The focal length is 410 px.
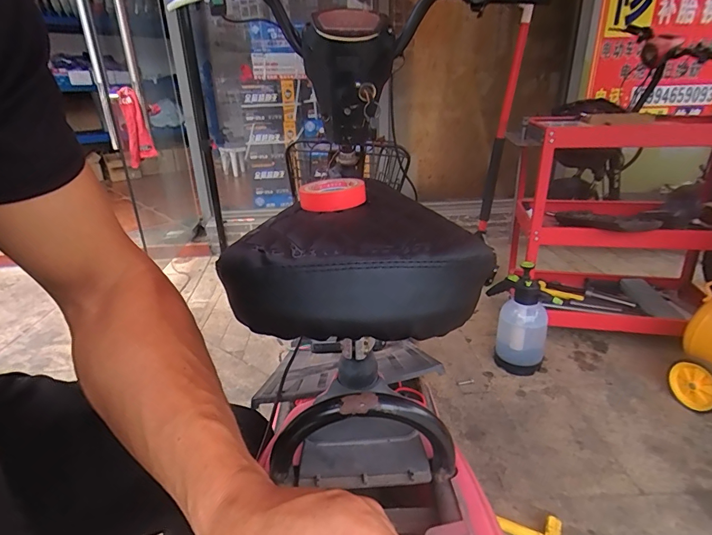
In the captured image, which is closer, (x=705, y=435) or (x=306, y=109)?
(x=705, y=435)

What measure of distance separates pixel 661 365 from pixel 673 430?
28.5 centimetres

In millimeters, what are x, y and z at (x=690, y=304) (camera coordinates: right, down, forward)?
(1250, 137, 1540)

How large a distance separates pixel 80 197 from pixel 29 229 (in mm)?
34

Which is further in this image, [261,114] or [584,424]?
[261,114]

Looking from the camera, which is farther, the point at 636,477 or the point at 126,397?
the point at 636,477

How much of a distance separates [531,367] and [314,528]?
4.077ft

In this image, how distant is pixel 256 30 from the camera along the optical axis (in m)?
1.696

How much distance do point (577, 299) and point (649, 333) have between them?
0.260 metres

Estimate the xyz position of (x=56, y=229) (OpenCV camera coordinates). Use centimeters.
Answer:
(-19.0, -2.4, 26.2)

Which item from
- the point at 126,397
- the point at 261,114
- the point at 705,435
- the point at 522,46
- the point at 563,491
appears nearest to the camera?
the point at 126,397

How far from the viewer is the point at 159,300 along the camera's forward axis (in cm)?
29.7

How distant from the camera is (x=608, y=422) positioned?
3.643ft

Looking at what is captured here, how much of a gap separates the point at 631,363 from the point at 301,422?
1.361 meters

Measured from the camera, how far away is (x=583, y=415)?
114.3 centimetres

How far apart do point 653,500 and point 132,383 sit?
3.616ft

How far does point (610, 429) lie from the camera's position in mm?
1087

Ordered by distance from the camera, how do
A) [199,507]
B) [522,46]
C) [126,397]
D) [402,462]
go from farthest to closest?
[522,46] > [402,462] > [126,397] > [199,507]

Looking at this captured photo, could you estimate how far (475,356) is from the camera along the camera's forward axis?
1364 millimetres

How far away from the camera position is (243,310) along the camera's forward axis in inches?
11.70

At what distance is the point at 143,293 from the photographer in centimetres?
29.5

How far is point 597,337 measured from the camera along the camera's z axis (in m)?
1.467

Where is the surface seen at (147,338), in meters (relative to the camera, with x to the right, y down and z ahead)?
(-0.141, 0.048, 0.279)
